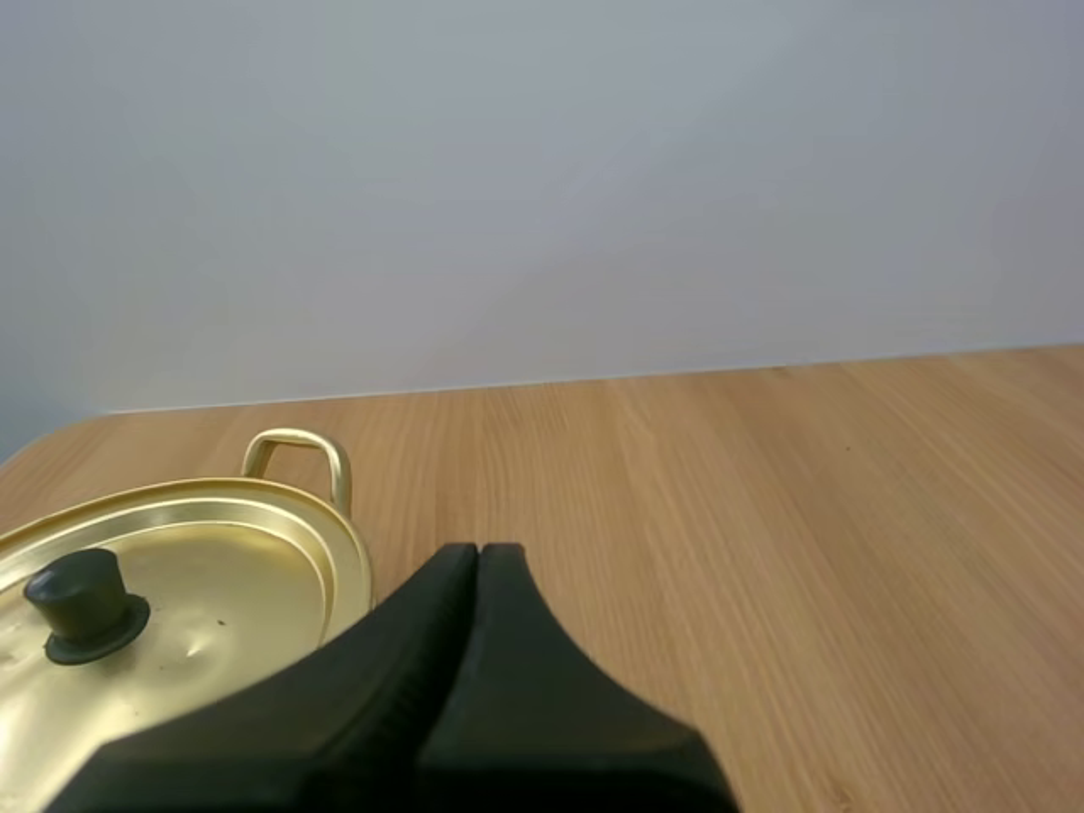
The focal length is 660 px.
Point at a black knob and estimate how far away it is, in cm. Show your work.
Location: (85, 600)
Edges: (61, 557), (108, 653)
Apparent span = sqrt((108 - 61)^2 + (653 - 557)^2) = 107 px
Physical span: about 3.3 cm
Distance from the camera = focal length * physical span / apparent span = 660 * 3.3 / 107 = 20.4 cm
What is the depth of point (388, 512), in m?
0.375
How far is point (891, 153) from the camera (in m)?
0.442
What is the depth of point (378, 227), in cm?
44.7
